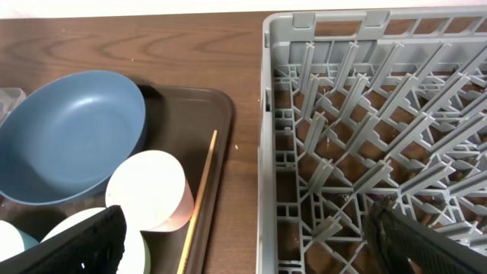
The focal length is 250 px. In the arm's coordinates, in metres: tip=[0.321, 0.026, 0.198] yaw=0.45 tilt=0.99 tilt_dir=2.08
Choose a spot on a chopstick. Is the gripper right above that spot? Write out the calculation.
Chopstick: at (205, 174)
Spot straight below the gripper: (257, 267)
Error right in the picture ≈ -0.063 m
Error up in the picture ≈ 0.106 m
Picture right, in the arm's axes = (cos(yaw), sin(yaw)) = (cos(0.45), sin(0.45)) = (0.900, 0.435)
Picture up, in the arm's axes = (-sin(yaw), cos(yaw)) = (-0.435, 0.900)
Move = error right × picture right + error up × picture up = -0.063 × (0.900, 0.435) + 0.106 × (-0.435, 0.900) = (-0.103, 0.068) m
Target = tip + move = (0.321, 0.026) + (-0.103, 0.068) = (0.218, 0.094) m
Length of the move = √((-0.103)² + 0.068²) = 0.123 m
Lined up (within 0.02 m)? 0.123 ≥ 0.02, so no
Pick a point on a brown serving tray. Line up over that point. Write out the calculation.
Brown serving tray: at (188, 111)
Spot straight below the gripper: (257, 267)
Error right in the picture ≈ -0.100 m
Error up in the picture ≈ 0.212 m
Picture right, in the arm's axes = (cos(yaw), sin(yaw)) = (cos(0.45), sin(0.45)) = (0.900, 0.435)
Picture up, in the arm's axes = (-sin(yaw), cos(yaw)) = (-0.435, 0.900)
Move = error right × picture right + error up × picture up = -0.100 × (0.900, 0.435) + 0.212 × (-0.435, 0.900) = (-0.182, 0.147) m
Target = tip + move = (0.321, 0.026) + (-0.182, 0.147) = (0.139, 0.173) m
Length of the move = √((-0.182)² + 0.147²) = 0.234 m
Lined up already (within 0.02 m)? 0.234 ≥ 0.02, so no
